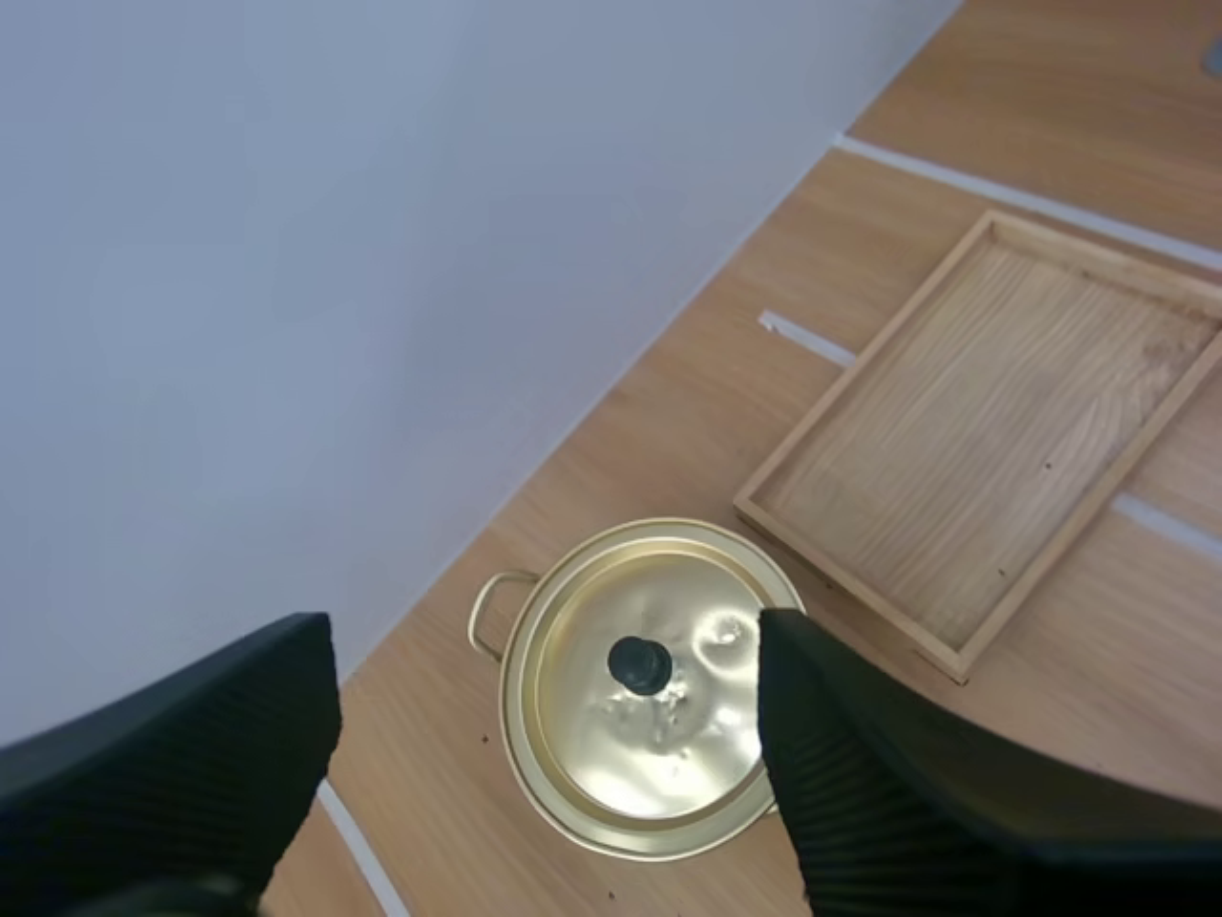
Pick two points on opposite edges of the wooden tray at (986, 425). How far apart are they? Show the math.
Physical span ≈ 16.0 cm
Edge pixels: (887, 326), (1104, 501)
Apparent span = √((1104 - 887)² + (501 - 326)²) = 279 px
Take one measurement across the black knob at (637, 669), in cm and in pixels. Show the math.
Physical span ≈ 2.4 cm
Edge pixels: (631, 689), (647, 641)
Apparent span = √((647 - 631)² + (689 - 641)²) = 51 px
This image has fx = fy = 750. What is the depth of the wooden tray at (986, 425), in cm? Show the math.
Depth = focal length × physical span / apparent span = 750 × 16.0 / 279 = 43.0 cm
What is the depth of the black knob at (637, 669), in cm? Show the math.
Depth = focal length × physical span / apparent span = 750 × 2.4 / 51 = 35.3 cm
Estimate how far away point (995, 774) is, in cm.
6.5
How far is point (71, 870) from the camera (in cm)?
6.4
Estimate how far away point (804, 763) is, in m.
0.093
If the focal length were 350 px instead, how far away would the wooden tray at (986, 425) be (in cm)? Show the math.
Depth = focal length × physical span / apparent span = 350 × 16.0 / 279 = 20.1 cm
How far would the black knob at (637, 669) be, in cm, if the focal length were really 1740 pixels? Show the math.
Depth = focal length × physical span / apparent span = 1740 × 2.4 / 51 = 81.9 cm
